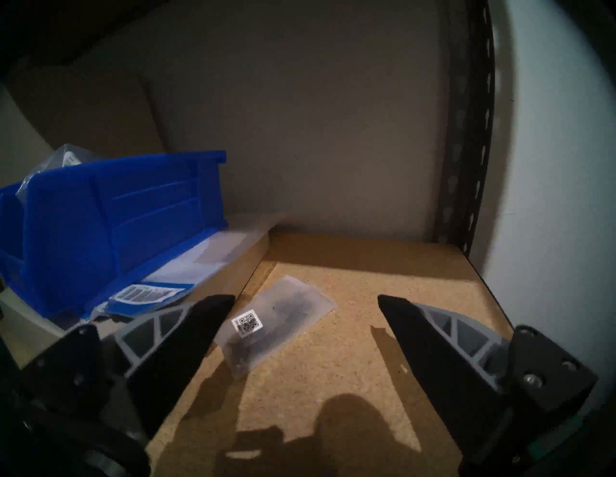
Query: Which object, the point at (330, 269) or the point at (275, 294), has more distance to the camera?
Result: The point at (330, 269) sits farther back.
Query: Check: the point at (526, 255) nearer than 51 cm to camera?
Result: Yes.
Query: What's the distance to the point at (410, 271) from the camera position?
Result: Maybe 23.2 cm.
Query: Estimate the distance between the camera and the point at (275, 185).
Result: Its depth is about 33.6 cm.
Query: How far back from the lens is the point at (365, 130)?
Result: Depth: 27.8 cm.
